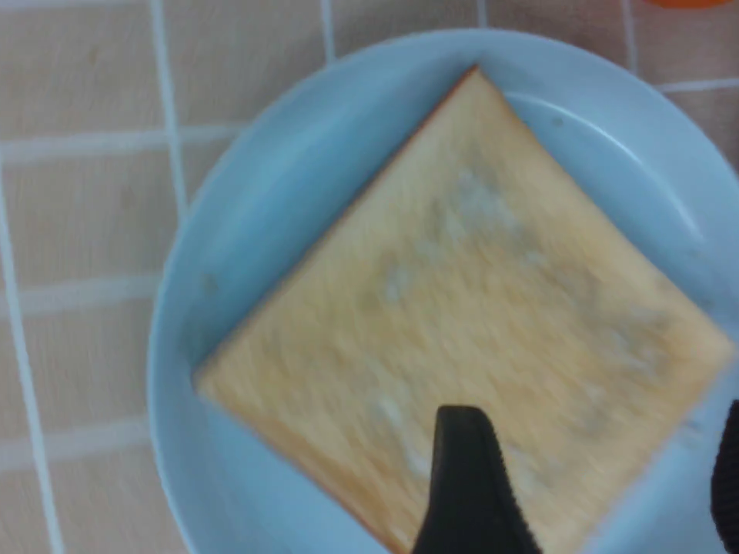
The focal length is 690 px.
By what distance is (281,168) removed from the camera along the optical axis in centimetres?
20.1

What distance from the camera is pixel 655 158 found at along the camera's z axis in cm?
22.1

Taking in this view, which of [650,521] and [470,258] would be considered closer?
[470,258]

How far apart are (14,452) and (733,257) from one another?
8.76 inches

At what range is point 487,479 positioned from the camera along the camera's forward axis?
93mm

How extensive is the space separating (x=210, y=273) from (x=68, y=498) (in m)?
0.076

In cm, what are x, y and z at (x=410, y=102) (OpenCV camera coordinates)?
(1.2, -5.2, 21.1)

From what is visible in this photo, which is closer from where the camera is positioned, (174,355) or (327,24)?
(174,355)

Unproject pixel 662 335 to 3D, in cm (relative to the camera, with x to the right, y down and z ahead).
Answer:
(8.7, 1.7, 21.2)

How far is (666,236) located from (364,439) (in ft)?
0.386

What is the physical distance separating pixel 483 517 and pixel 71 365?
0.482 ft

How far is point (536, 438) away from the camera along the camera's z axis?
20.4 centimetres

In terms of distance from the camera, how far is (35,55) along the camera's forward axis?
0.193 meters

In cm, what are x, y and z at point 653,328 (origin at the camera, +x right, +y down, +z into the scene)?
(8.4, 1.5, 21.1)

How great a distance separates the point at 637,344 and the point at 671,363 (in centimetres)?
1.3

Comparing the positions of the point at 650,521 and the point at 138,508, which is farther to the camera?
the point at 650,521

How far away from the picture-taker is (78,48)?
0.195 m

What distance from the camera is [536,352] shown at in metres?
0.204

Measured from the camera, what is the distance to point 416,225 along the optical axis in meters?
0.195

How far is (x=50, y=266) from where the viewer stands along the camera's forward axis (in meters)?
0.194

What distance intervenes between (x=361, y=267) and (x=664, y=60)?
0.126m
